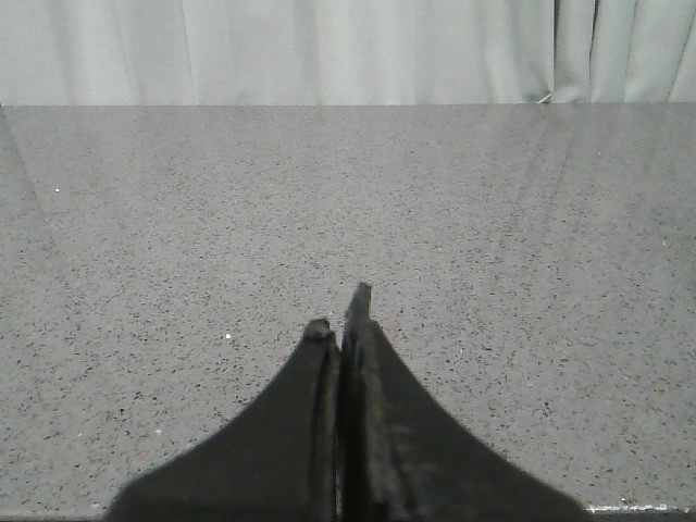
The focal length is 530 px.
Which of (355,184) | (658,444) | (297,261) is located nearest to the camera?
(658,444)

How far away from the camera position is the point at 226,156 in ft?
2.08

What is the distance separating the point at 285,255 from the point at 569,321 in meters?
0.22

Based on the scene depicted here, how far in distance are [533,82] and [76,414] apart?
72.4 centimetres

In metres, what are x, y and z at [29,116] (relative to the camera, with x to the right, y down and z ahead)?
(-0.452, -0.170, 0.761)

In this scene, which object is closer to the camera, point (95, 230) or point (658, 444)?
point (658, 444)

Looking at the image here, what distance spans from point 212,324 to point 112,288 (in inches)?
3.77

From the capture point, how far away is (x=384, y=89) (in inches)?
31.28

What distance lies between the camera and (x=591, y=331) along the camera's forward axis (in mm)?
362

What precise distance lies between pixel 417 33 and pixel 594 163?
310 millimetres

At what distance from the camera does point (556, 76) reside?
784 mm

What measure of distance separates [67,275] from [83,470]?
0.632ft

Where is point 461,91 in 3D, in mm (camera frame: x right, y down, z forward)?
(168, -216, 797)

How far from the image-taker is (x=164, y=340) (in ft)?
1.17

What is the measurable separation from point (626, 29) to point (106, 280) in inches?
29.24

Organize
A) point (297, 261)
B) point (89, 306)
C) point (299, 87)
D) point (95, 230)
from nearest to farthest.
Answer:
point (89, 306) → point (297, 261) → point (95, 230) → point (299, 87)

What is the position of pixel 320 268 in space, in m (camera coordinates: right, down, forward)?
(-0.023, 0.025, 0.428)

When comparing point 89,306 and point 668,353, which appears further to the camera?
point 89,306

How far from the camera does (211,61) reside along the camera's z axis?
767 millimetres

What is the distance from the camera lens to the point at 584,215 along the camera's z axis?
0.50 meters

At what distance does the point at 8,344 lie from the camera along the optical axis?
355mm

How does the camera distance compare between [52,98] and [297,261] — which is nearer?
[297,261]

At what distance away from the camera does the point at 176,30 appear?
74.6cm
